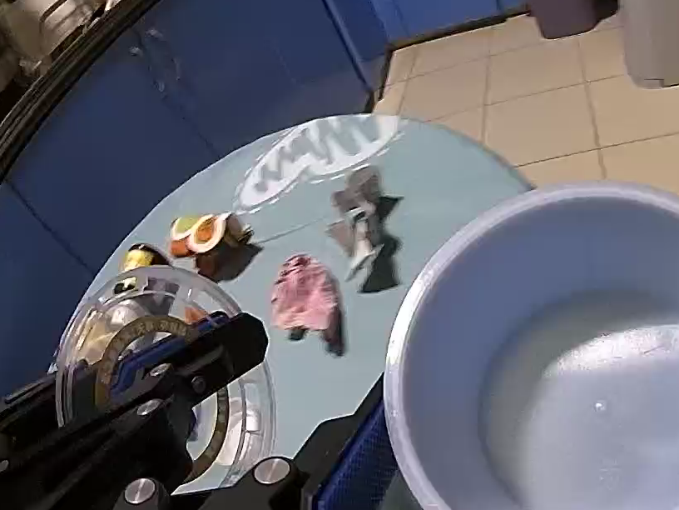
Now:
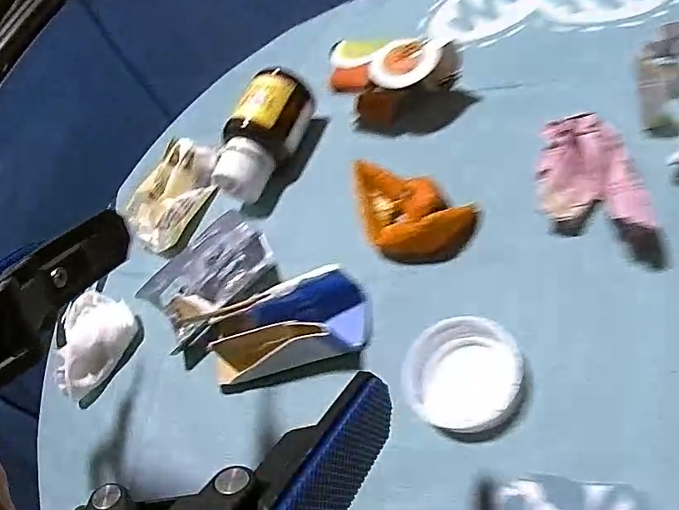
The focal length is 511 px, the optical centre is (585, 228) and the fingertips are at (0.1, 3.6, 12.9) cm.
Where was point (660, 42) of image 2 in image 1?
[344, 191]
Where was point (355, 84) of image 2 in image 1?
[183, 252]
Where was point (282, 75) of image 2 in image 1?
[145, 249]
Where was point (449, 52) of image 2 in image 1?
[232, 222]
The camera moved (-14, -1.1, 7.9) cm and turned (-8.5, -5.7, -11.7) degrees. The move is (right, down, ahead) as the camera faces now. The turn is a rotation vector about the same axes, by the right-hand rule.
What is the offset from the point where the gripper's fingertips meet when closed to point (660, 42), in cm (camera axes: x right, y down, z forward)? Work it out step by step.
Same point in image 1: (344, 191)
Lens distortion: too large to triangulate
Estimated depth ≈ 21.0 cm
Right of the camera ≈ 3.3 cm
Down from the camera ≈ -8.1 cm
From the fingertips = (right, down, depth) − fingertips = (3.3, -8.1, 21.0) − (0.1, 3.6, 12.9) = (3.2, -11.7, 8.1) cm
Is that point where the fingertips would close? no
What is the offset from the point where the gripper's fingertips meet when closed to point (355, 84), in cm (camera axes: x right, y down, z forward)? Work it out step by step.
Same point in image 1: (183, 252)
Lens distortion: too large to triangulate
Estimated depth ≈ 22.7 cm
Right of the camera ≈ -11.3 cm
Down from the camera ≈ -7.1 cm
From the fingertips = (right, down, depth) − fingertips = (-11.3, -7.1, 22.7) − (0.1, 3.6, 12.9) = (-11.4, -10.7, 9.8) cm
Is that point where the fingertips would close? no
